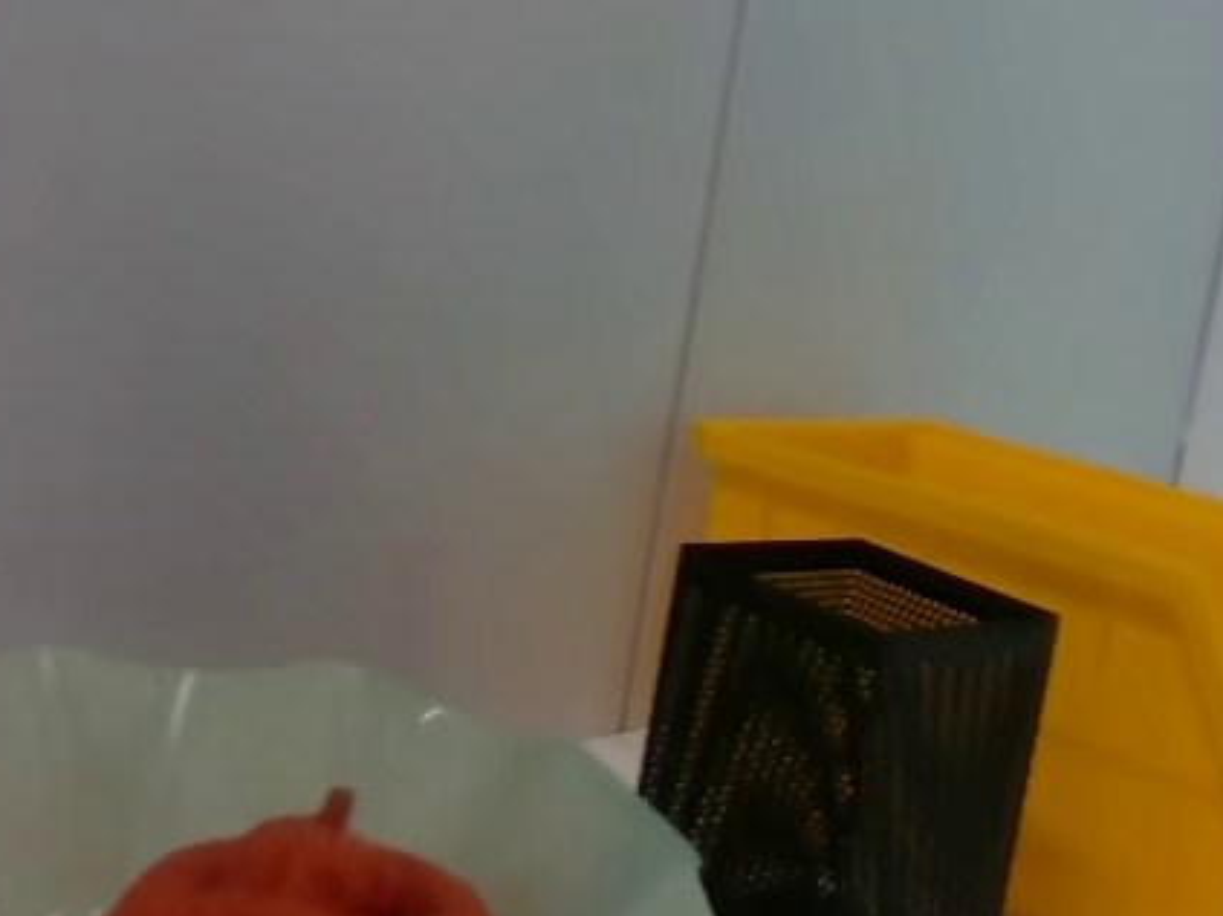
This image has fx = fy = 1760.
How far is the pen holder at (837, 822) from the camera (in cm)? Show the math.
Actual size ≈ 9.7 cm
Opposite edges: (641, 760), (1020, 829)
Size in the image = √((1020 − 641)² + (829 − 760)²) = 385 px
Distance = focal length × actual size ÷ size in the image = 1760 × 9.7 ÷ 385 = 44.3 cm
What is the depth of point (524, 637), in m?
0.579
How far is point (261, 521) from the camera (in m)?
0.493
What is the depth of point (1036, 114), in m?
0.752
